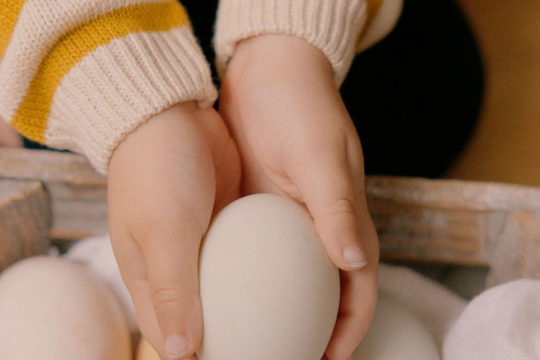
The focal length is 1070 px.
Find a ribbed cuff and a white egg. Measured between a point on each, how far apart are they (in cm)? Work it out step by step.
Ribbed cuff: at (125, 90), depth ~ 39.3 cm
White egg: at (263, 300), depth ~ 35.6 cm
Gap in the image plane ~ 8.6 cm
Depth gap = 39.3 - 35.6 = 3.7 cm
Straight-line distance = sqrt(gap in the image plane**2 + depth gap**2) = sqrt(8.6**2 + 3.7**2) = 9.4 cm
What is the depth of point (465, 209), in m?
0.43
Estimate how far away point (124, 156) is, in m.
0.39
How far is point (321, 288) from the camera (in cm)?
36.2
